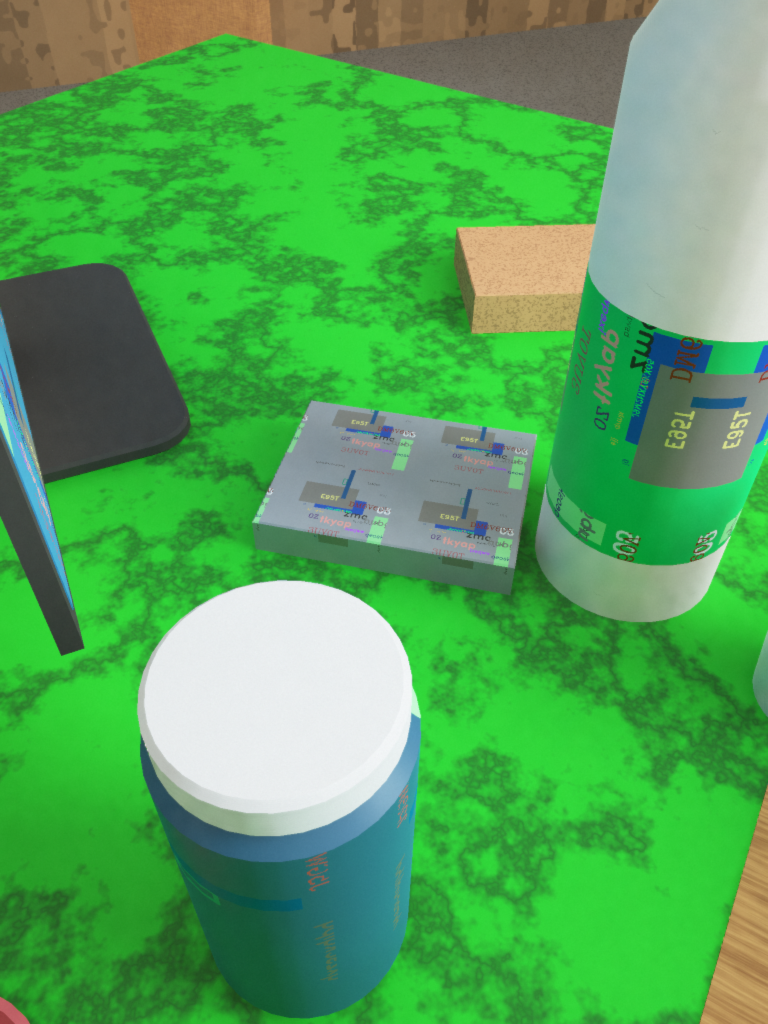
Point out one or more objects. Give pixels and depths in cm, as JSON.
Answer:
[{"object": "jar", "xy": [287, 787], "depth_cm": 18.5}]

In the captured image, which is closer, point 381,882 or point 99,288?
point 381,882

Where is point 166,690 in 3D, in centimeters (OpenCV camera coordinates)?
(-5.1, 4.2, 20.2)

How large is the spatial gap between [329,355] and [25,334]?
0.645 ft

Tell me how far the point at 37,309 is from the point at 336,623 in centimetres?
45.1

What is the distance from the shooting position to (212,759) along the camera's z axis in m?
0.189

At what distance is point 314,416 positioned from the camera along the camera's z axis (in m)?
0.477

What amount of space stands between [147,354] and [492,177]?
1.241 ft

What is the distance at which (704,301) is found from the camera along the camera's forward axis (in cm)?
28.5

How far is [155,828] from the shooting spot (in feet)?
1.080

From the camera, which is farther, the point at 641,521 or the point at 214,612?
the point at 641,521

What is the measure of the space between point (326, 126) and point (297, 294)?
1.025 feet

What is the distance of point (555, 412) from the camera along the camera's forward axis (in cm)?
51.5

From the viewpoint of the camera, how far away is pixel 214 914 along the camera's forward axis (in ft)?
0.755

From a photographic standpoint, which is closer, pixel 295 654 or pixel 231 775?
pixel 231 775

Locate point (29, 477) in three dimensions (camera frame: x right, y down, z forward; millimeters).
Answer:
(-116, -11, 280)

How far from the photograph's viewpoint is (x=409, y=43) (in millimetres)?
2934

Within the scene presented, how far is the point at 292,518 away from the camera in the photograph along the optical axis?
1.376 feet
